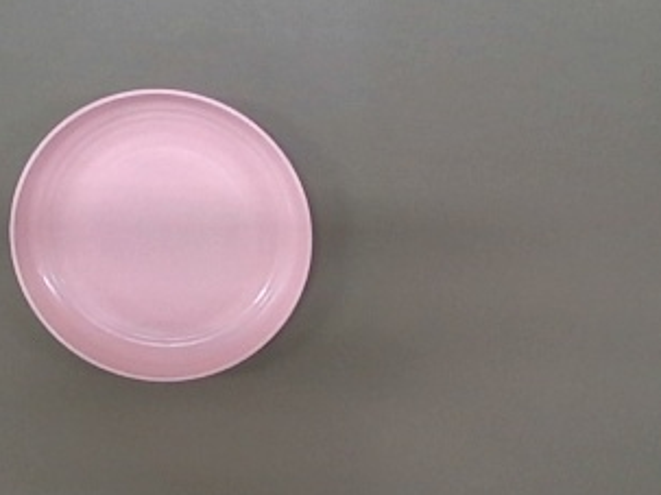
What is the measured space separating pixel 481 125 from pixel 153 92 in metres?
0.218

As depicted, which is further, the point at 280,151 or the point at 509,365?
the point at 509,365

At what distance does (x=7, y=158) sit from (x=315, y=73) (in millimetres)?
212

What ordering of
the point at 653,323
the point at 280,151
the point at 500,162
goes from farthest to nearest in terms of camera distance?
the point at 653,323 > the point at 500,162 > the point at 280,151

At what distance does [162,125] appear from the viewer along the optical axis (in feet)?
1.810

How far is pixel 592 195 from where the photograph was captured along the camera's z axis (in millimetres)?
594

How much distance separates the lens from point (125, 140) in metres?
0.553

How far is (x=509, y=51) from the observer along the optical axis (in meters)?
0.565

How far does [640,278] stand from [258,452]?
301 millimetres

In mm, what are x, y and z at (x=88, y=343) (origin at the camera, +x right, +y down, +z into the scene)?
(-166, 65, 568)

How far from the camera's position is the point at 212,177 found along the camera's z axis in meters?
0.565

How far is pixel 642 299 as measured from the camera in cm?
61.6

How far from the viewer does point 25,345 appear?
583 mm

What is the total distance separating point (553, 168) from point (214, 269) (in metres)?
0.241

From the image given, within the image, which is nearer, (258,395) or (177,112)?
(177,112)

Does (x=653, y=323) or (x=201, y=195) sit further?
(x=653, y=323)

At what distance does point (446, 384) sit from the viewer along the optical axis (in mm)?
618

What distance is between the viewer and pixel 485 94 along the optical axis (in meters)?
0.571

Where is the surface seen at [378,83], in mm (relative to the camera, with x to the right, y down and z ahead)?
(31, -108, 563)

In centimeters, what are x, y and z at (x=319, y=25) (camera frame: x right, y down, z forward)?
(-0.8, -14.5, 55.0)

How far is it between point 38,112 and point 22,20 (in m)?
0.059

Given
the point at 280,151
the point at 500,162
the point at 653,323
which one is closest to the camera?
the point at 280,151

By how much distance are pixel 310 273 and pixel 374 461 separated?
0.152 metres
